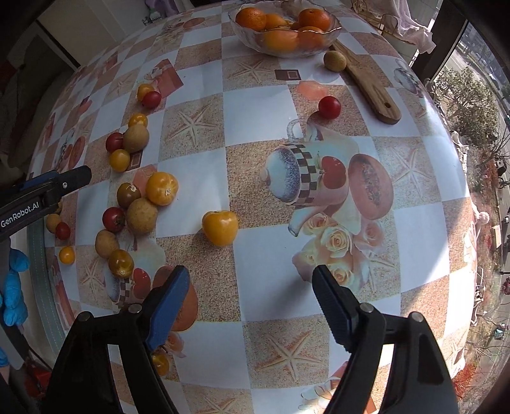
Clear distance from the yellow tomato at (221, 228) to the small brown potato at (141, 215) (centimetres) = 4.1
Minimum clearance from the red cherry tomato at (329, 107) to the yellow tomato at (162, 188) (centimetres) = 12.6
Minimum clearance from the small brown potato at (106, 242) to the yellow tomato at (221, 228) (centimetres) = 8.4
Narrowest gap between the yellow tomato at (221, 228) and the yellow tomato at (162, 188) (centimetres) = 3.4
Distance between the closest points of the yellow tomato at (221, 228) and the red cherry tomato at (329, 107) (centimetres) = 10.7
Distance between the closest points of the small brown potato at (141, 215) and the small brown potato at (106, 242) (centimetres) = 2.6
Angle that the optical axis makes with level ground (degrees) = 76
